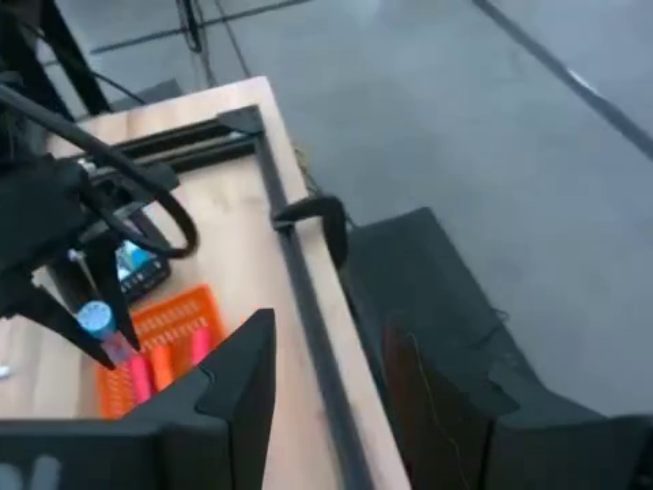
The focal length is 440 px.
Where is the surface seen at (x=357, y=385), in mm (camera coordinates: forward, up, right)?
(380, -120, 25)

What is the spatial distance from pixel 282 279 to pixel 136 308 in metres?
0.158

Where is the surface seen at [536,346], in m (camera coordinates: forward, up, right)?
(1.286, -0.284, 0.583)

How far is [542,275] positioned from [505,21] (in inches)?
60.63

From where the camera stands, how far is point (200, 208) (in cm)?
53.0

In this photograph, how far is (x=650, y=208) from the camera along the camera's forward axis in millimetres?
1552

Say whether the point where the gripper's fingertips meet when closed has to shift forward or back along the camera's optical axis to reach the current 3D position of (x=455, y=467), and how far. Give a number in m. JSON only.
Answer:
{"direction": "back", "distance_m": 0.038}

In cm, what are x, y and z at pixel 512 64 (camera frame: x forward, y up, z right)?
(209.2, 82.5, 84.2)

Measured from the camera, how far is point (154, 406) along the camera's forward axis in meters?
0.060

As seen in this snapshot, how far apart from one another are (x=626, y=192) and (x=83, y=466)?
1.889m

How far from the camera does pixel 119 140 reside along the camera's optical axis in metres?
0.619

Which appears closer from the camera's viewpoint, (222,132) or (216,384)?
(216,384)

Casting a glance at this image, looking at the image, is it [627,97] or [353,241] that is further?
[627,97]

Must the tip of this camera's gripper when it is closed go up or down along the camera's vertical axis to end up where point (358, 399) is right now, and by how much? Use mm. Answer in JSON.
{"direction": "down", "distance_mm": 110}

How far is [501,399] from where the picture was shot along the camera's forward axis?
0.211ft

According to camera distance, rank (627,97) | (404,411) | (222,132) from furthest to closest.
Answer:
1. (627,97)
2. (222,132)
3. (404,411)

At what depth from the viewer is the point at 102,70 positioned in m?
2.397

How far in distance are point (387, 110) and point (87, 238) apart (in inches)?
73.03

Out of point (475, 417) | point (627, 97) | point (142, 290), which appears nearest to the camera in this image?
point (475, 417)

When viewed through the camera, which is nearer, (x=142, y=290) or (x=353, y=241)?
(x=142, y=290)

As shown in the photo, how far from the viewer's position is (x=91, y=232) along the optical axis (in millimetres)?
255

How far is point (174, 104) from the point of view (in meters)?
0.662

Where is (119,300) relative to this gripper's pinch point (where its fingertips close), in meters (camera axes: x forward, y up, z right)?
(0.161, -0.016, -0.133)

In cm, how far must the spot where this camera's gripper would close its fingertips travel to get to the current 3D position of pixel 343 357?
29.6

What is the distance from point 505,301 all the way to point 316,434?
114.7 cm

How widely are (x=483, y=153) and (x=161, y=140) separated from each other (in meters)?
1.456

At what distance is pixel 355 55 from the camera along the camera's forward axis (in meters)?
2.258
